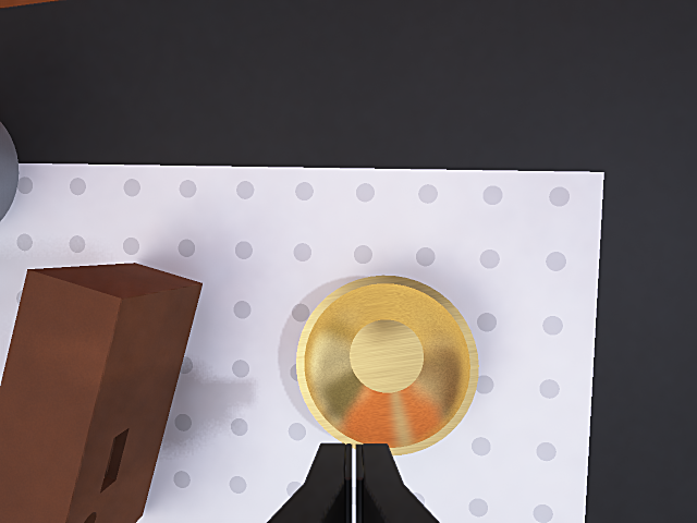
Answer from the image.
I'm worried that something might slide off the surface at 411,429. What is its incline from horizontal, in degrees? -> about 45°
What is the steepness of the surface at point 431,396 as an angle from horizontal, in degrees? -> about 40°
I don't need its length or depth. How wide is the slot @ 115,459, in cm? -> about 1.3 cm
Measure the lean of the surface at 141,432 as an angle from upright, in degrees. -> about 0°
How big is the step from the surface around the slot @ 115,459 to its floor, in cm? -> about 0.6 cm
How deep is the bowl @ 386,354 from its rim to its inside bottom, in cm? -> about 2.2 cm
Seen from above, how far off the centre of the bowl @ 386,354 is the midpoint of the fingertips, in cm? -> about 1.0 cm
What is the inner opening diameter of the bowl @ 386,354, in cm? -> about 9.1 cm
